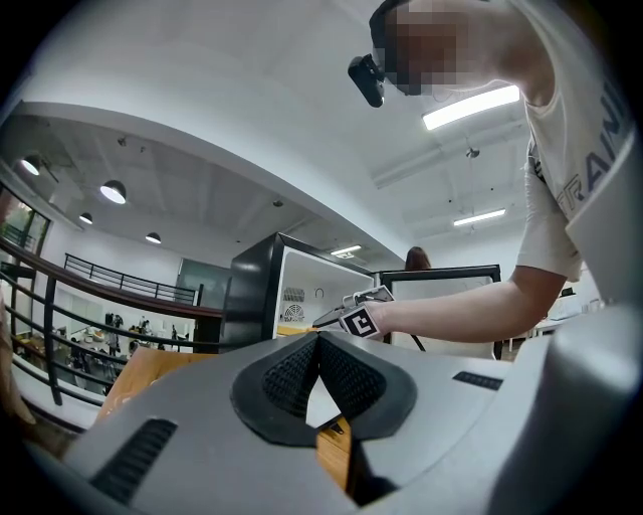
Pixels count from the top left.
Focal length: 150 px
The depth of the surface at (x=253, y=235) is 13.9 feet.
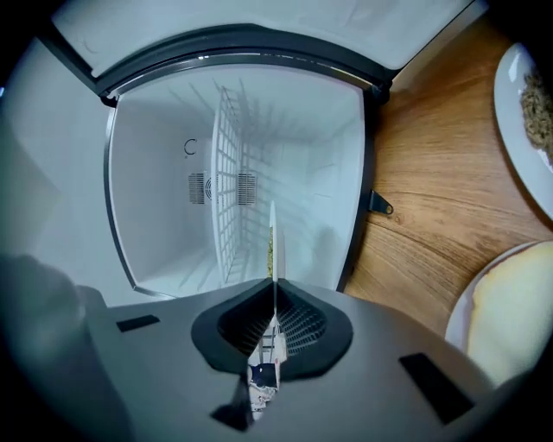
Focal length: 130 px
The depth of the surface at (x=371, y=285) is 0.6 feet.
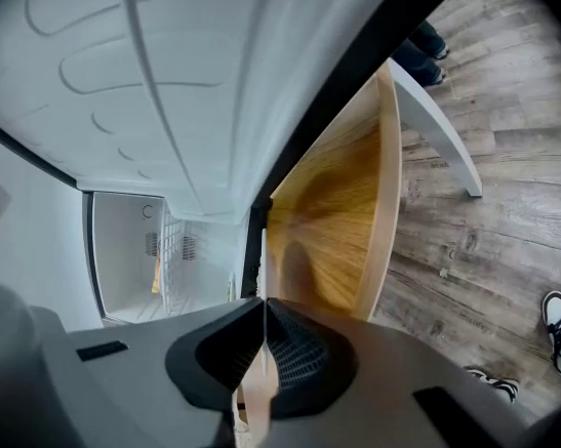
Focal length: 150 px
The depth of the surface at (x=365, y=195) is 0.4 feet.
